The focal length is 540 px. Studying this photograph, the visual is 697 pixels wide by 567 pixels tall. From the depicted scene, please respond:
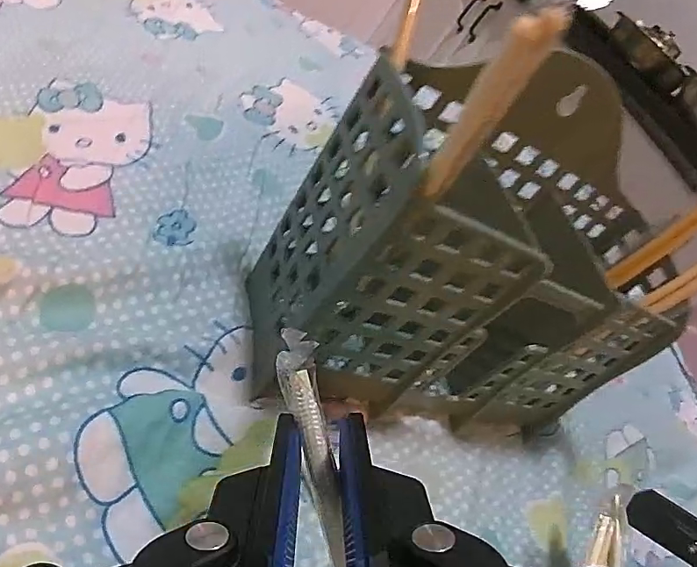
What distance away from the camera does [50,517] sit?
13.3 centimetres

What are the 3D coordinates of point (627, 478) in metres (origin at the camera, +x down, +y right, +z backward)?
(0.128, 0.188, -0.310)

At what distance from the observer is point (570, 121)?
219 millimetres

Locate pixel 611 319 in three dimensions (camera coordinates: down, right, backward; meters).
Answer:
(0.014, 0.113, -0.213)

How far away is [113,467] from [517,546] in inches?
7.35

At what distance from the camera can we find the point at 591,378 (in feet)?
0.84

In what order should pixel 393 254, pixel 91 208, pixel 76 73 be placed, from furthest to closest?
pixel 76 73
pixel 91 208
pixel 393 254

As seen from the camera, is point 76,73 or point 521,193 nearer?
point 521,193

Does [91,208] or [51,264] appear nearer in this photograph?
[51,264]

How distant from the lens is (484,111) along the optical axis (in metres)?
0.11

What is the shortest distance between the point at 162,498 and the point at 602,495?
26.0 centimetres

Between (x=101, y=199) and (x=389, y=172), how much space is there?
139 mm

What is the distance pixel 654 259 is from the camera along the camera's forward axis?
24.2cm

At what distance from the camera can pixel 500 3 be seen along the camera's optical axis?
3.544ft

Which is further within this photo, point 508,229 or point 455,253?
point 508,229

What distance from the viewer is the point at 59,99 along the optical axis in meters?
0.25

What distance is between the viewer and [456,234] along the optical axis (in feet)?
0.53

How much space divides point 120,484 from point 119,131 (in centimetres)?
18.5

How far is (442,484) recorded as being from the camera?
22.9 cm

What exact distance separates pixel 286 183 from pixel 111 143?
0.336ft

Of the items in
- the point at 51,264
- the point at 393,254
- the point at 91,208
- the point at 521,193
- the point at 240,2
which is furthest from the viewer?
the point at 240,2

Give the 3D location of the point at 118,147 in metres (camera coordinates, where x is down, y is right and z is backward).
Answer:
(-0.070, -0.115, -0.251)

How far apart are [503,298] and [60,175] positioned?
0.20 m
